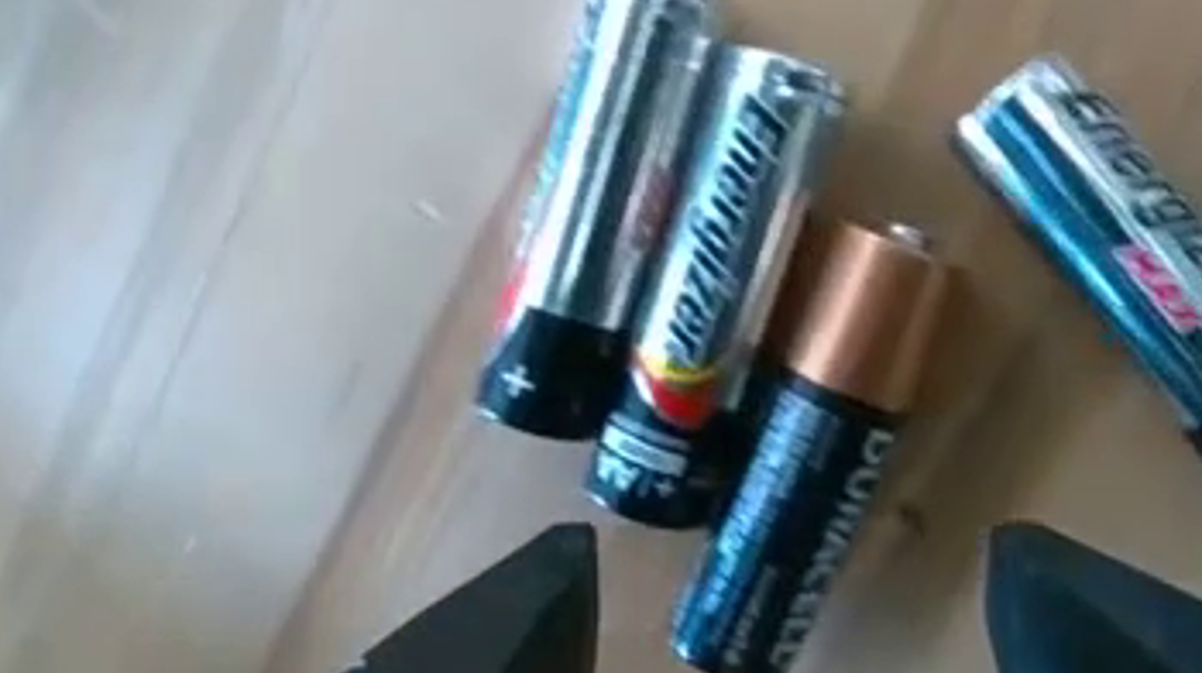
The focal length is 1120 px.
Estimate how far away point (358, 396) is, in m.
0.14
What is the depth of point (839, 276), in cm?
11.1
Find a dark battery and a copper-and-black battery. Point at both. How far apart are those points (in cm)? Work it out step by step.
Dark battery: pixel (606, 190), depth: about 11.3 cm
Copper-and-black battery: pixel (874, 307), depth: about 11.0 cm
Offset in the image plane: about 2.9 cm
Depth offset = 11.3 - 11.0 = 0.3 cm
Total distance = sqrt(offset in the image plane^2 + depth offset^2) = sqrt(2.9^2 + 0.3^2) = 2.9 cm
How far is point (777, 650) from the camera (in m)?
0.12
